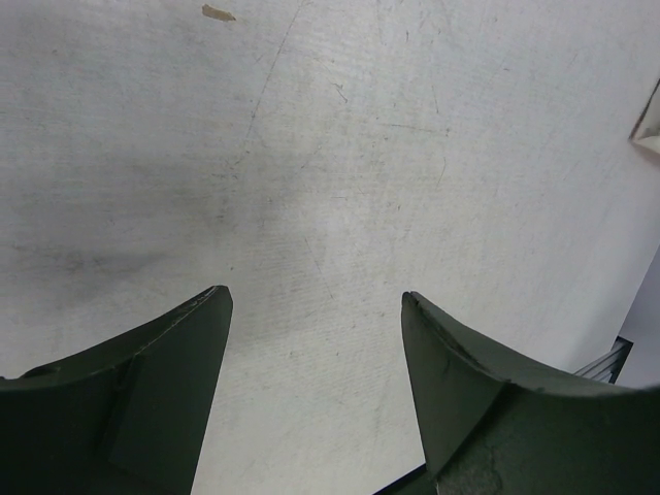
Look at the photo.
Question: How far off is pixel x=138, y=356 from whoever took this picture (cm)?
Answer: It's about 8.3 centimeters away.

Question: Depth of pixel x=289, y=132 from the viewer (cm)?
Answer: It's roughly 18.0 centimeters from the lens.

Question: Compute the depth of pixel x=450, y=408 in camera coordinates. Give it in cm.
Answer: Maybe 8.9 centimeters.

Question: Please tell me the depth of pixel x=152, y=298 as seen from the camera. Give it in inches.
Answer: I'd estimate 6.7 inches.

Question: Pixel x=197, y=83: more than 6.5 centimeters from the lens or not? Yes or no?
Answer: Yes.

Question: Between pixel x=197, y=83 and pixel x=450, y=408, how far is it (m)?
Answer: Close to 0.138 meters.

